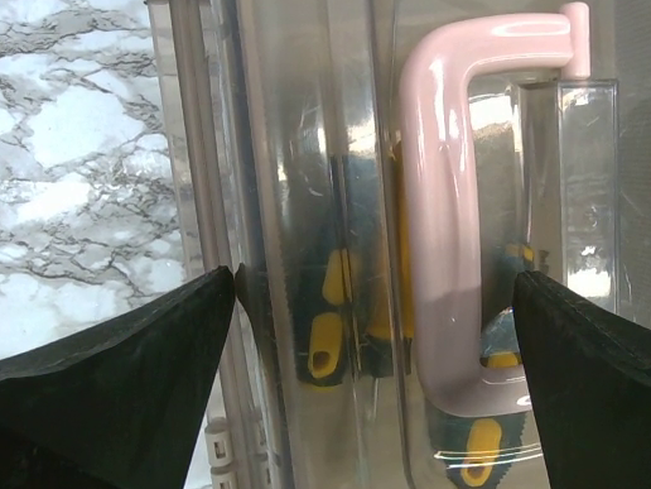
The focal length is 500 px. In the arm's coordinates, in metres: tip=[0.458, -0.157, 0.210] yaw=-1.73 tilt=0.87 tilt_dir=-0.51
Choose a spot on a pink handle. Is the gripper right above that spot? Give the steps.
Pink handle: pixel (498, 44)
Spot straight below the gripper: (375, 284)
Error right in the image: about 0.028 m
Error up in the image: about 0.067 m
Image right, in the arm's axes = (cos(yaw), sin(yaw)) = (cos(-1.73), sin(-1.73)) = (-0.159, -0.987)
Image up, in the arm's axes = (-sin(yaw), cos(yaw)) = (0.987, -0.159)
Move = error right * image right + error up * image up = 0.028 * (-0.159, -0.987) + 0.067 * (0.987, -0.159) = (0.062, -0.038) m
New position = tip + move = (0.458, -0.157) + (0.062, -0.038) = (0.520, -0.195) m
Length of the move = sqrt(0.062^2 + (-0.038)^2) = 0.073 m
Lined up (within 0.02 m)? 0.073 >= 0.02, so no
